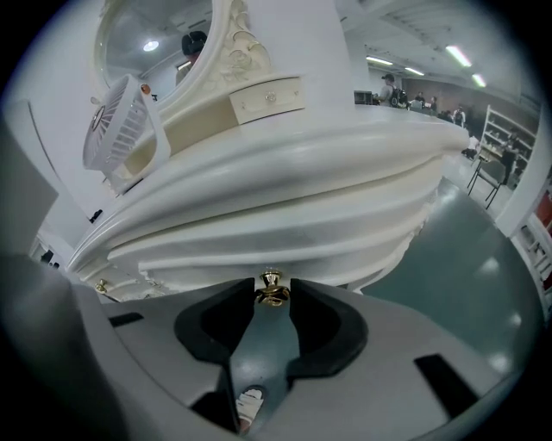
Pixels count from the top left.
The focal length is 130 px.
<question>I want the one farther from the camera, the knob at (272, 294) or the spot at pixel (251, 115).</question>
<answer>the spot at pixel (251, 115)</answer>
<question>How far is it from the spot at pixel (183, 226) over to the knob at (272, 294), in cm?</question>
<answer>9.1 cm</answer>
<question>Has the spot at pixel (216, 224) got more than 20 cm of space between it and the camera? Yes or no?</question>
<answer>no</answer>
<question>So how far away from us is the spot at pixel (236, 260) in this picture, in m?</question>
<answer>0.098 m</answer>
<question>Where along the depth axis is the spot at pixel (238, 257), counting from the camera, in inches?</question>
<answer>3.8 in</answer>
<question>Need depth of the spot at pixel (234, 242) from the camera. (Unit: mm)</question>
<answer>91 mm</answer>
